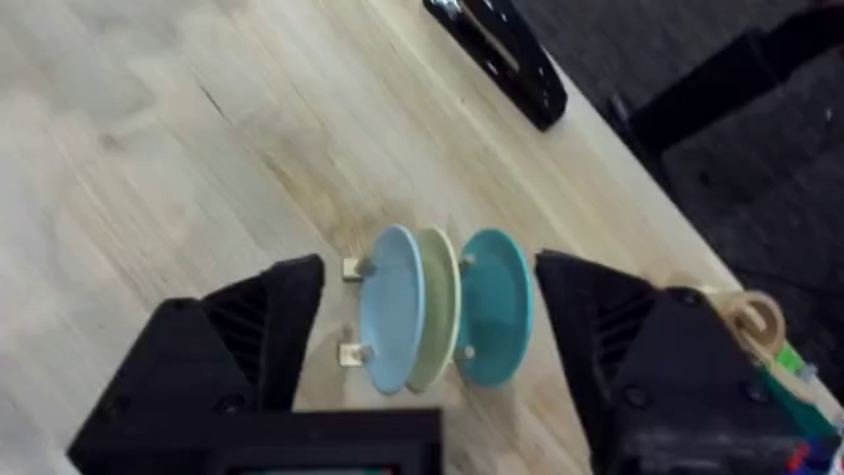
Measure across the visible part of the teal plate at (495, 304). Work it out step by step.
Physical span ≈ 11.0 cm
Edges: (492, 386), (498, 229)
Apparent span = √((498 - 492)² + (386 - 229)²) = 157 px
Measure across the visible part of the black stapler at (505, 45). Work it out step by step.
Physical span ≈ 6.0 cm
Edges: (481, 68), (528, 25)
Apparent span = √((528 - 481)² + (68 - 25)²) = 64 px
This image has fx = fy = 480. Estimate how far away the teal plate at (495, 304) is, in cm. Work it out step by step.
Depth = focal length · physical span / apparent span = 480 · 11.0 / 157 = 33.6 cm
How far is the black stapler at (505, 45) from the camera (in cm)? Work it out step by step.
Depth = focal length · physical span / apparent span = 480 · 6.0 / 64 = 45.0 cm
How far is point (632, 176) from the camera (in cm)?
51.4
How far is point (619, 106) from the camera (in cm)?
156.3
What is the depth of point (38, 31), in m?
0.39
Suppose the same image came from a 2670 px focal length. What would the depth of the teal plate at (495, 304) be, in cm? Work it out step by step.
Depth = focal length · physical span / apparent span = 2670 · 11.0 / 157 = 187.1 cm
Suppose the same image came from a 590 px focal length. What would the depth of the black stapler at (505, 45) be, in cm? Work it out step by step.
Depth = focal length · physical span / apparent span = 590 · 6.0 / 64 = 55.3 cm
